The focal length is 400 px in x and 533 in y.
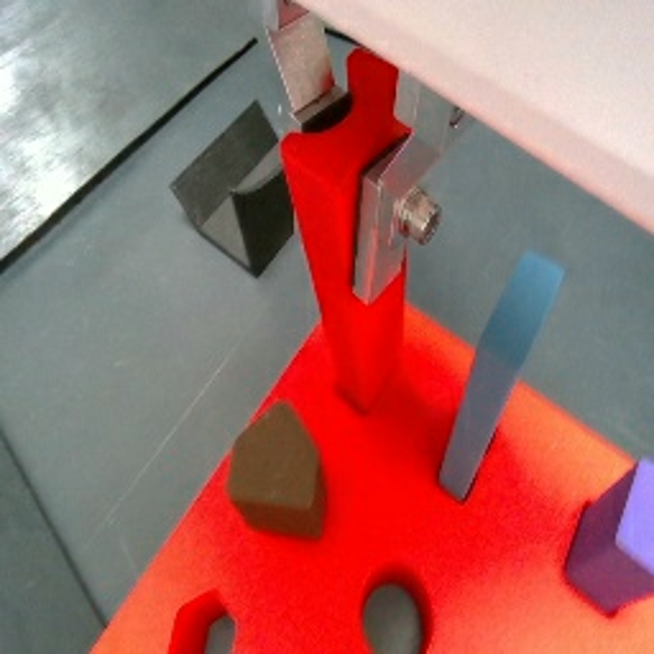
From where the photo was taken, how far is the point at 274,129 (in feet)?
1.500

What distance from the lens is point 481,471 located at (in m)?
0.218

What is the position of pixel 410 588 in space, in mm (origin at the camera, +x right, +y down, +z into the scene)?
(51, 110, 226)

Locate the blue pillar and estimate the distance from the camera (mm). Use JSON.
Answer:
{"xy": [501, 371], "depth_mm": 137}

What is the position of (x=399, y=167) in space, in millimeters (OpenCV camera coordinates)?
(22, -33, 110)

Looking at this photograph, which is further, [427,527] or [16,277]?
[16,277]

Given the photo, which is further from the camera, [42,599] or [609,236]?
[609,236]

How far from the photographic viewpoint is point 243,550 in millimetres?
212

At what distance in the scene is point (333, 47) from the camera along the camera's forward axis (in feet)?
1.721

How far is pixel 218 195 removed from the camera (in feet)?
1.304

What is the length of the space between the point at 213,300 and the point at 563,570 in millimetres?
289

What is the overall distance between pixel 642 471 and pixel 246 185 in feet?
1.170

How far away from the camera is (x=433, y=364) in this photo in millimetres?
249

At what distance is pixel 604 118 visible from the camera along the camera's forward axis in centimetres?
5.3

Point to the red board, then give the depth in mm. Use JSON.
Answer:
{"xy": [524, 550], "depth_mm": 199}

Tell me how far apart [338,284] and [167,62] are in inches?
17.52

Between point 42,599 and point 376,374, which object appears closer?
point 376,374

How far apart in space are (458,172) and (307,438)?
29.9cm

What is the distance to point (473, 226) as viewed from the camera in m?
0.362
